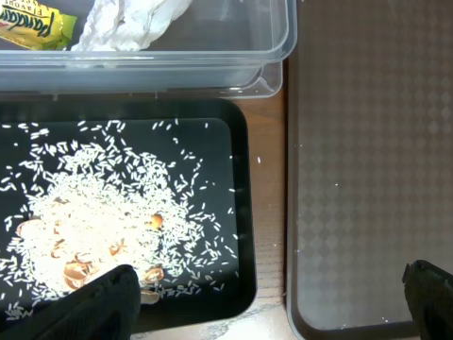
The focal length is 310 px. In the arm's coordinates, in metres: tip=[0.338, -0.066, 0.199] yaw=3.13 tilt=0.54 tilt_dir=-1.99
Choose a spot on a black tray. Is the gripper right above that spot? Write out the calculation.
Black tray: pixel (217, 143)
Where the gripper would land: (217, 212)
Gap right in the picture ≈ -0.002 m
Gap up in the picture ≈ 0.067 m
Picture right, in the arm's axes = (cos(yaw), sin(yaw)) = (cos(3.13), sin(3.13)) = (-1.000, 0.012)
Picture up, in the arm's axes = (-sin(yaw), cos(yaw)) = (-0.012, -1.000)
Move = gap right × picture right + gap up × picture up = -0.002 × (-1.000, 0.012) + 0.067 × (-0.012, -1.000) = (0.001, -0.067) m
Goal = tip + move = (0.338, -0.066) + (0.001, -0.067) = (0.339, -0.133) m
Distance to move = √(0.001² + (-0.067)²) = 0.067 m
Lined up (within 0.02 m)? 0.067 ≥ 0.02, so no
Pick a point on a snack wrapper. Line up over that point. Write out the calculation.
Snack wrapper: pixel (23, 22)
Where the gripper would land: (217, 212)
Gap right in the picture ≈ -0.160 m
Gap up in the picture ≈ 0.156 m
Picture right, in the arm's axes = (cos(yaw), sin(yaw)) = (cos(3.13), sin(3.13)) = (-1.000, 0.012)
Picture up, in the arm's axes = (-sin(yaw), cos(yaw)) = (-0.012, -1.000)
Move = gap right × picture right + gap up × picture up = -0.160 × (-1.000, 0.012) + 0.156 × (-0.012, -1.000) = (0.158, -0.158) m
Goal = tip + move = (0.338, -0.066) + (0.158, -0.158) = (0.496, -0.224) m
Distance to move = √(0.158² + (-0.158)²) = 0.223 m
Lined up before the move (within 0.02 m)? 0.223 ≥ 0.02, so no
